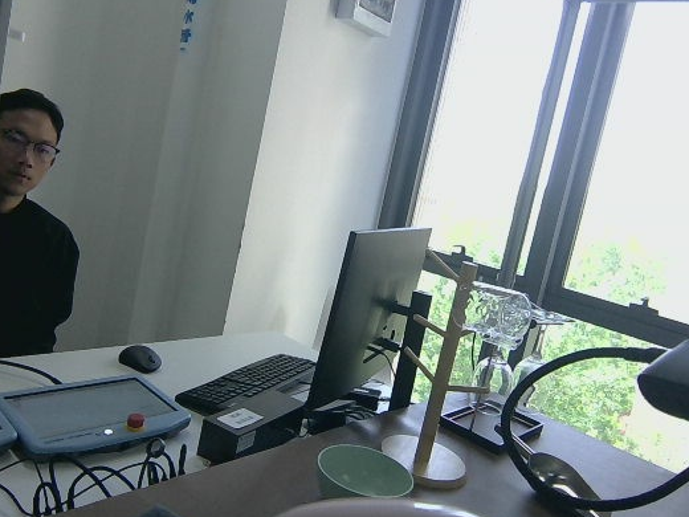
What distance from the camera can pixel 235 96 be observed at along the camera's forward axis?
8.272 feet

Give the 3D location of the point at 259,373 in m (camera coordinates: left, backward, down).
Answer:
(0.206, -1.487, 0.275)

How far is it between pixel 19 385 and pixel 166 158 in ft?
5.211

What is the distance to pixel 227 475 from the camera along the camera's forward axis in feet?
2.821

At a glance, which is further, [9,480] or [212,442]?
[212,442]

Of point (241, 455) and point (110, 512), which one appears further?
point (241, 455)

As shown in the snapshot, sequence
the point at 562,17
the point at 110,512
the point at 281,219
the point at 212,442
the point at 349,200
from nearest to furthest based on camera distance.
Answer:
the point at 110,512
the point at 212,442
the point at 562,17
the point at 281,219
the point at 349,200

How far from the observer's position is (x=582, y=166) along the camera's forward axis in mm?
2750

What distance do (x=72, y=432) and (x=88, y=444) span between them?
0.049 metres

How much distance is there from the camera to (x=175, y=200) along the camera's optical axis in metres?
2.678

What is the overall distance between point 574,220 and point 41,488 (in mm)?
2468

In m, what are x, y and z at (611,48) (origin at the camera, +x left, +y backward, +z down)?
(-1.160, -2.679, -0.914)

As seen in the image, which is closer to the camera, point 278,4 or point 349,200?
point 278,4

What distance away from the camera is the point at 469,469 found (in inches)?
41.39

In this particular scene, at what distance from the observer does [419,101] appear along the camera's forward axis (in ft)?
10.617

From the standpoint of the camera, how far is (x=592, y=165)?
2.747 metres

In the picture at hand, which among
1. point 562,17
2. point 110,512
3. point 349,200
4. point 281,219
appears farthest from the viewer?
point 349,200

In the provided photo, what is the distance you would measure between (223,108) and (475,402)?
172.7cm

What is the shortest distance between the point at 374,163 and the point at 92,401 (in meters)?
2.245

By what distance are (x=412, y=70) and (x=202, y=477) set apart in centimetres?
276.0

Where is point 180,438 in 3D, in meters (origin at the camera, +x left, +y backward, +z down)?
(0.300, -1.132, 0.329)

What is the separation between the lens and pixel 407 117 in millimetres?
3249

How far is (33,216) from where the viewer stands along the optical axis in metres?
1.671
